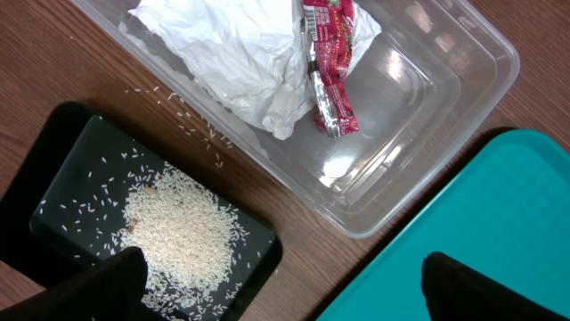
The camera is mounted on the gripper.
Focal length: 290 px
How far apart are the jaw tips and the red wrapper? Reply in plain English.
=> The distance separating the red wrapper from the fingertips is 0.24 metres.
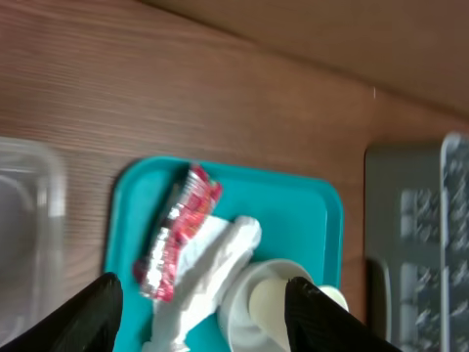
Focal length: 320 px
How far apart are the jaw tips and the red-and-white wrapper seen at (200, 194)? Reply in plain English.
=> The distance separating the red-and-white wrapper from the fingertips is 0.22 metres.
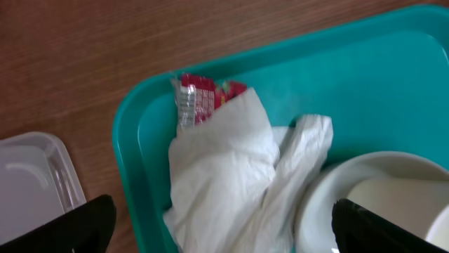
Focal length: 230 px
How far apart are the jaw tips and the white bowl seen at (386, 164)? Reply in plain English.
=> The distance separating the white bowl seen at (386, 164) from the fingertips is 0.13 metres.
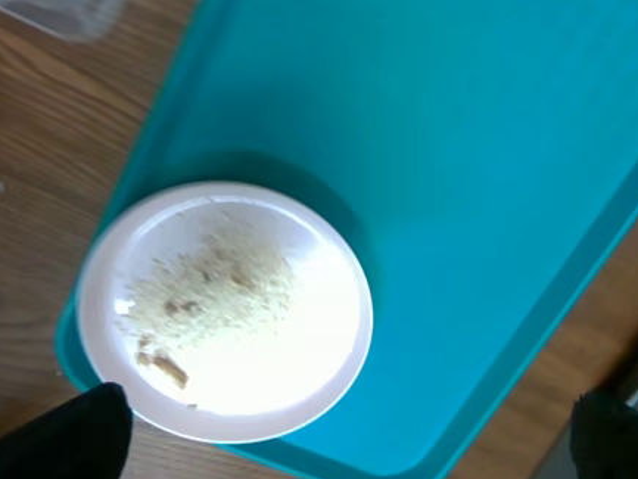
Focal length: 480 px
How far apart are the jaw tips and the white bowl seen at (279, 388)? Reply in plain English.
=> The distance separating the white bowl seen at (279, 388) from the fingertips is 0.26 metres.
